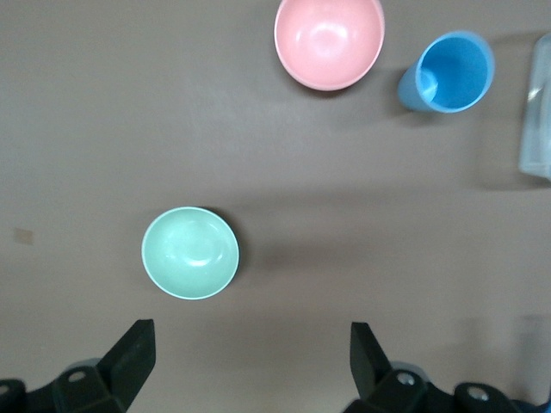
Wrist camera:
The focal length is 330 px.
Someone directly behind the camera, looking where it looks, wants to face the blue cup. Should they turn left or right?
right

Moving the blue cup the least distance sideways to touch a side border, which border, left or right, would it touch?
right

